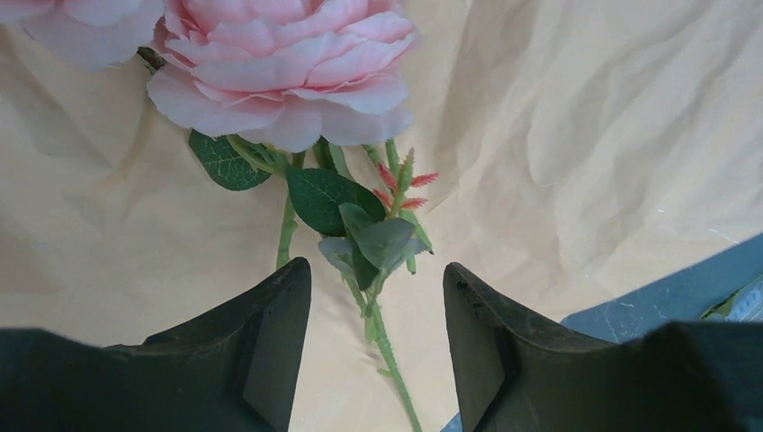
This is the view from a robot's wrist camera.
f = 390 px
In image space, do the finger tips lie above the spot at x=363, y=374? yes
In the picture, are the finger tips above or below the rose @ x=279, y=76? below
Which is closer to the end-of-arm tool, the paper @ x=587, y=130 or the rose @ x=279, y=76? rose
